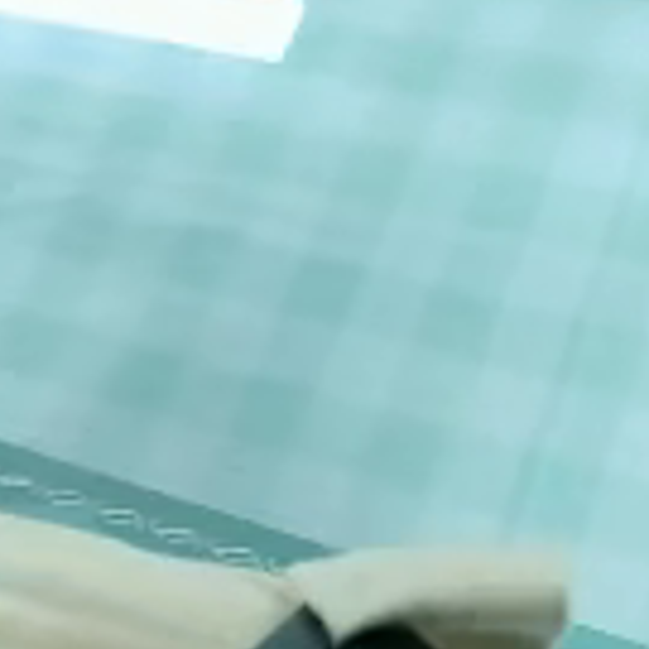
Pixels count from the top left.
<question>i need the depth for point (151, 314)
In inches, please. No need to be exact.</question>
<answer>~26 inches.</answer>
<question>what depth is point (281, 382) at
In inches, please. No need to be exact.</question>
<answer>~24 inches.</answer>
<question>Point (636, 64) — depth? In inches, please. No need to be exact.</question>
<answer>~26 inches.</answer>
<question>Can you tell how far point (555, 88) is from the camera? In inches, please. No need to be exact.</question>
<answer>~26 inches.</answer>
